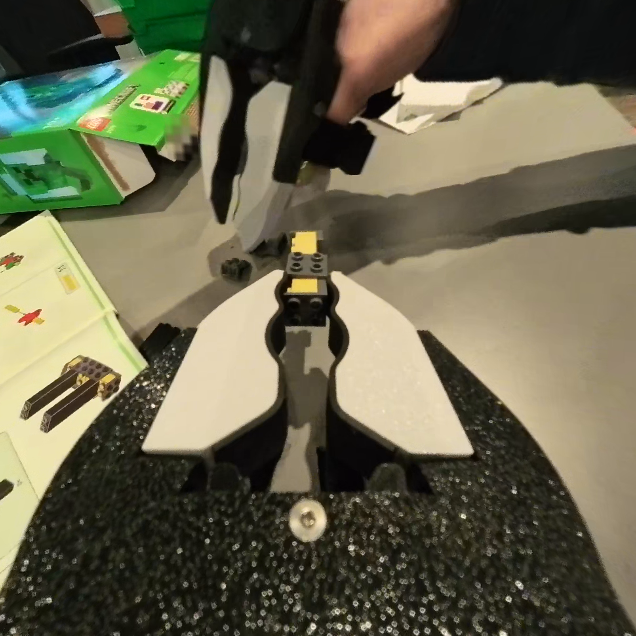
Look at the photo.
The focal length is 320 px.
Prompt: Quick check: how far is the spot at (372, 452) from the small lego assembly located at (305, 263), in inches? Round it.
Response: 3

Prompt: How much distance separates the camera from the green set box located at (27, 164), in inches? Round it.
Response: 11

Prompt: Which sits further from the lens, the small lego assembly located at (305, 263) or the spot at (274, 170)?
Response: spot at (274, 170)

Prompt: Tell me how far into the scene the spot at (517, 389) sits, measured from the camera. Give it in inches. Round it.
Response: 6

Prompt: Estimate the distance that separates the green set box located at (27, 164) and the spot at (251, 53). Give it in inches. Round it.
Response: 11

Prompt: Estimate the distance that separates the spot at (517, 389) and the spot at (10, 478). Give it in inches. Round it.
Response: 10

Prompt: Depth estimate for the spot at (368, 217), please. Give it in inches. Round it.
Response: 10

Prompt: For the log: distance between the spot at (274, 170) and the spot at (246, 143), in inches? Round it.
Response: 2

